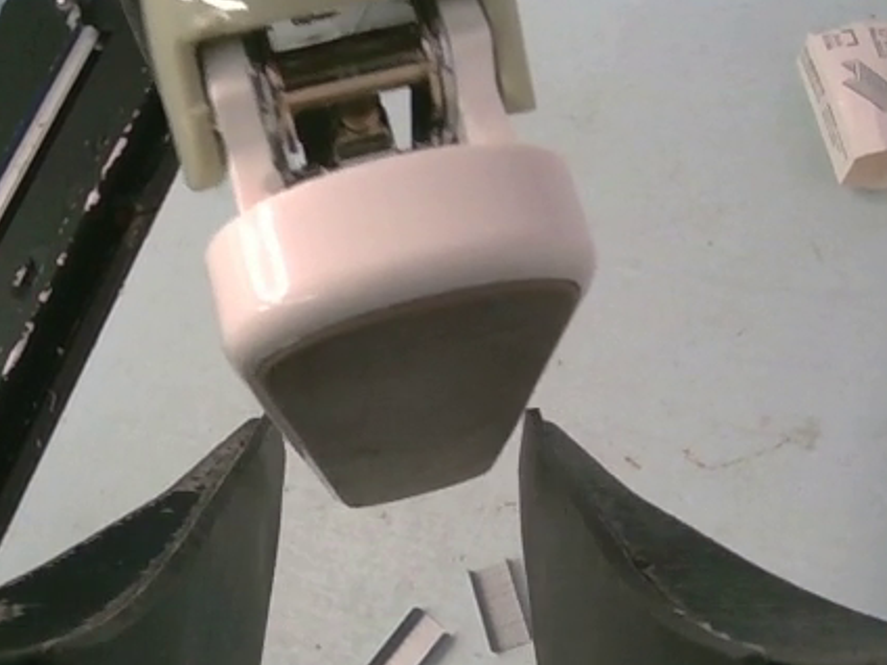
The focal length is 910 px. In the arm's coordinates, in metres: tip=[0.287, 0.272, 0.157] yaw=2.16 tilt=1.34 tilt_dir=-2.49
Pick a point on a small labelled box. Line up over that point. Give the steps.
Small labelled box: pixel (858, 70)
Where the gripper would land: (536, 590)
Offset right in the picture: about 0.119 m
Offset up in the picture: about 0.155 m
Picture right, in the arm's axes = (cos(yaw), sin(yaw)) = (cos(2.16), sin(2.16)) = (-0.556, 0.831)
Picture up, in the arm's axes = (-sin(yaw), cos(yaw)) = (-0.831, -0.556)
Move = offset right * picture right + offset up * picture up = 0.119 * (-0.556, 0.831) + 0.155 * (-0.831, -0.556) = (-0.195, 0.013) m
New position = tip + move = (0.287, 0.272) + (-0.195, 0.013) = (0.092, 0.285) m
Distance to move = sqrt((-0.195)^2 + 0.013^2) = 0.195 m
Lined up before moving (within 0.02 m)? 0.195 >= 0.02, so no
